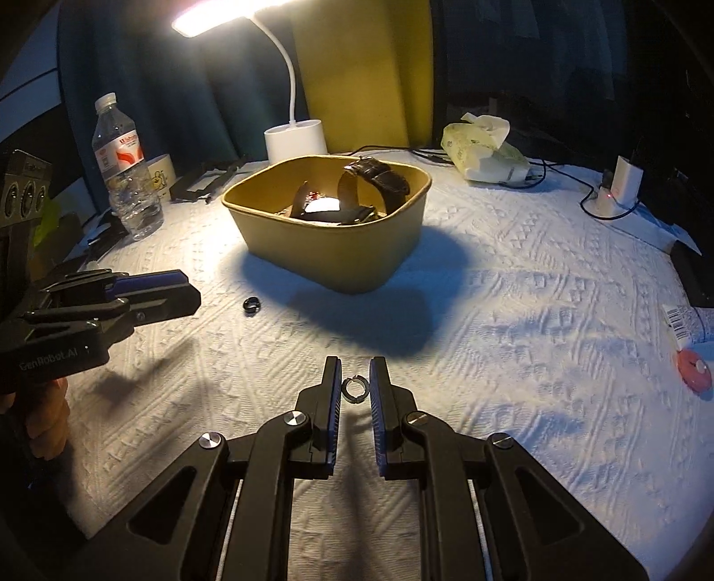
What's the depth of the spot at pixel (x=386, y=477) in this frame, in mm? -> ~66 mm
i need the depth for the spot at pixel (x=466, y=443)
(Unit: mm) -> ~68 mm
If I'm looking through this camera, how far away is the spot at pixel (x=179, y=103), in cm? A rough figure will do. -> ~36 cm
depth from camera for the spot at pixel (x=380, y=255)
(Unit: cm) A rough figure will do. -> ~17 cm
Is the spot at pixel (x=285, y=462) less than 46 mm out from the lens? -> no
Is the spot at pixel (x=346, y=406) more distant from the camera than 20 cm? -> no
